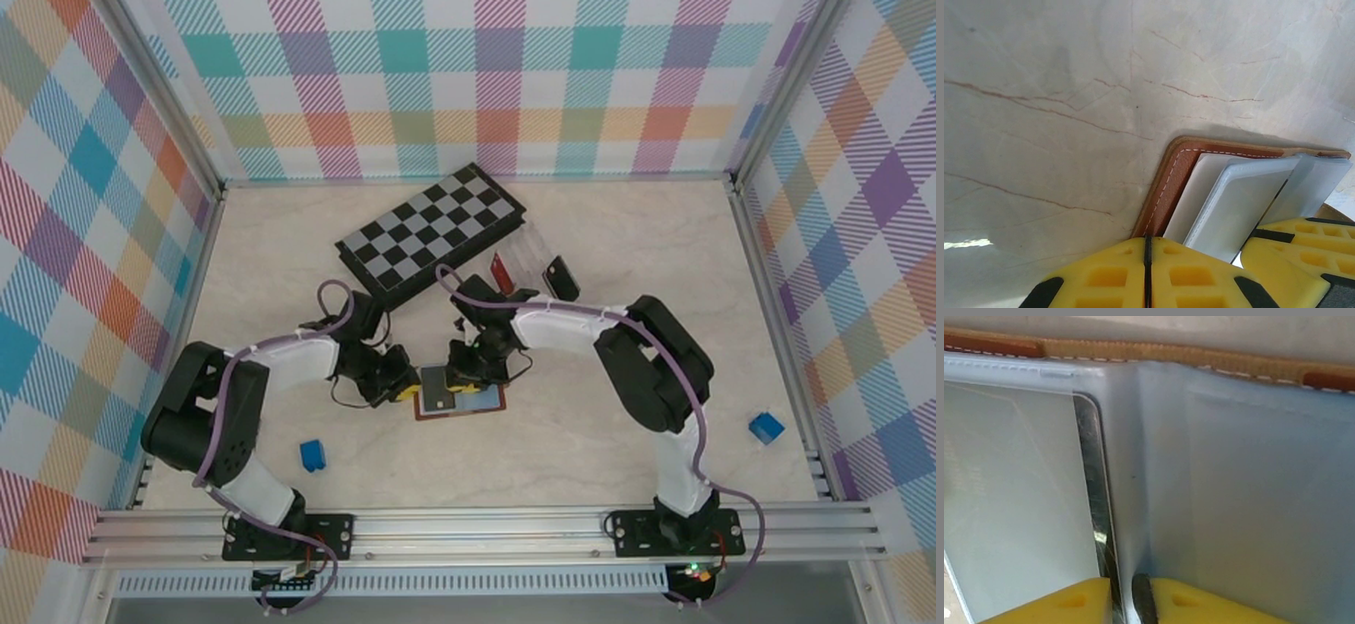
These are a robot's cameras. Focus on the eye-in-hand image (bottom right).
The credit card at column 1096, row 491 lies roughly 2.8 cm from the fingertips.
